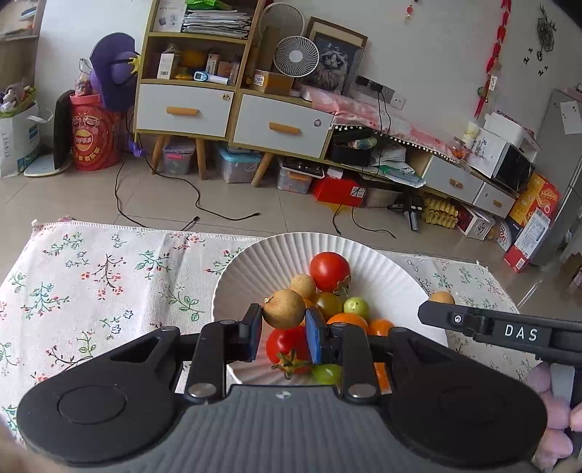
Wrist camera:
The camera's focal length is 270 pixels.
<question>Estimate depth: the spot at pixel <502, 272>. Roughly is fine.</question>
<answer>around 125 centimeters</answer>
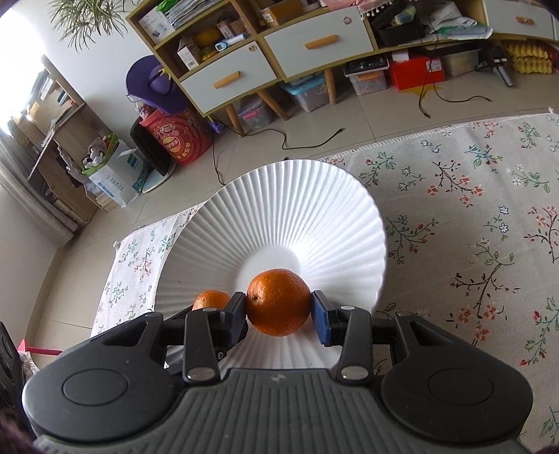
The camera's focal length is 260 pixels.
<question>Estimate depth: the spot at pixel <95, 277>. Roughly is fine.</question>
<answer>around 116 centimeters</answer>
